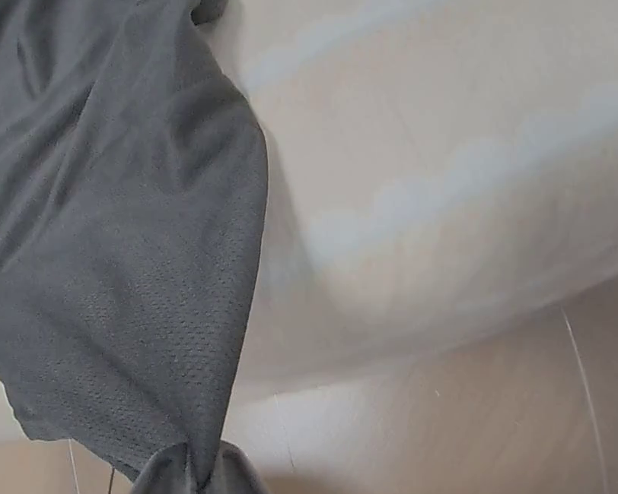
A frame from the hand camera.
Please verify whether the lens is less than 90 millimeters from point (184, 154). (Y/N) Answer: N.
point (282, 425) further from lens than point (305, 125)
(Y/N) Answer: Y.
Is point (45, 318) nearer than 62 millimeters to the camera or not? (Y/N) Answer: N.
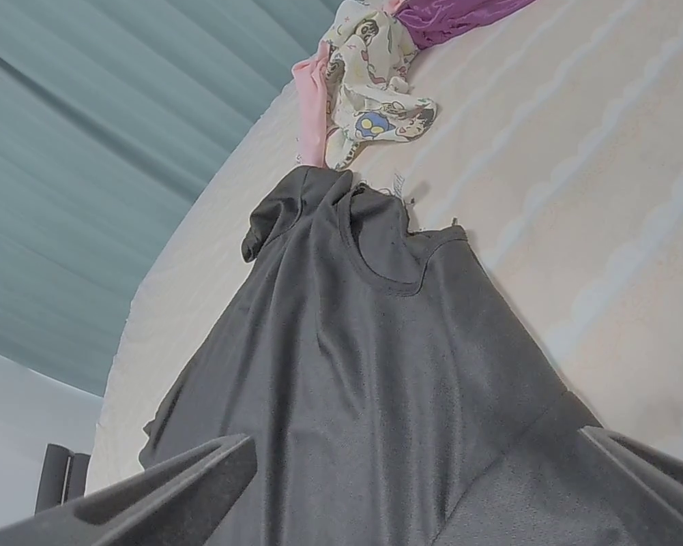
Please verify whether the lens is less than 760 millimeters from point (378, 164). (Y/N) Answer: Y.
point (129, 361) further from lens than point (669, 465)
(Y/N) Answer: Y.
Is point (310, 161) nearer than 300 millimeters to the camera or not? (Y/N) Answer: N.
